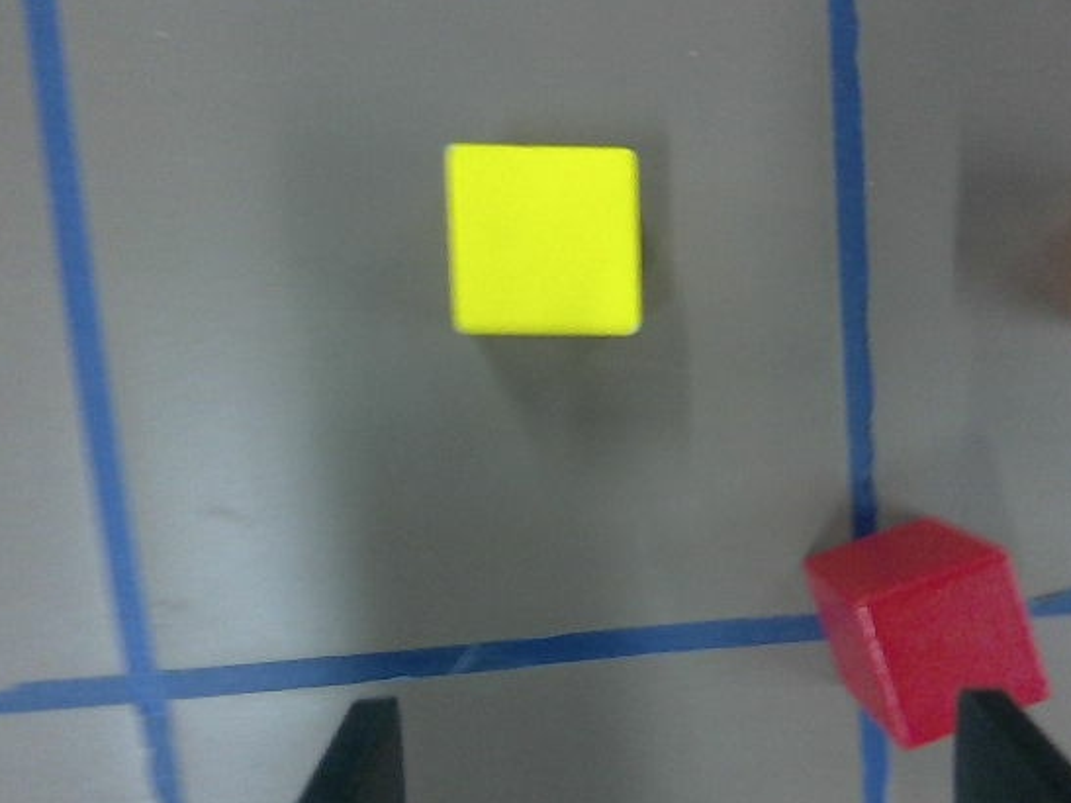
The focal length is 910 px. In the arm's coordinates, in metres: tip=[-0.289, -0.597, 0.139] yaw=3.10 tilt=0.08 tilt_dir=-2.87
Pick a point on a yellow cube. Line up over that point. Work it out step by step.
Yellow cube: pixel (545, 247)
Spot straight below the gripper: (603, 526)
Offset right in the picture ≈ -0.020 m
Offset up in the picture ≈ 0.088 m
Picture right, in the arm's axes = (cos(yaw), sin(yaw)) = (cos(3.10), sin(3.10)) = (-0.999, 0.042)
Picture up, in the arm's axes = (-sin(yaw), cos(yaw)) = (-0.042, -0.999)
Move = offset right · picture right + offset up · picture up = -0.020 · (-0.999, 0.042) + 0.088 · (-0.042, -0.999) = (0.016, -0.089) m
Target = tip + move = (-0.289, -0.597) + (0.016, -0.089) = (-0.273, -0.686) m
Distance to move = √(0.016² + (-0.089)²) = 0.090 m
Lined up to begin with (within 0.02 m)? 0.090 ≥ 0.02, so no
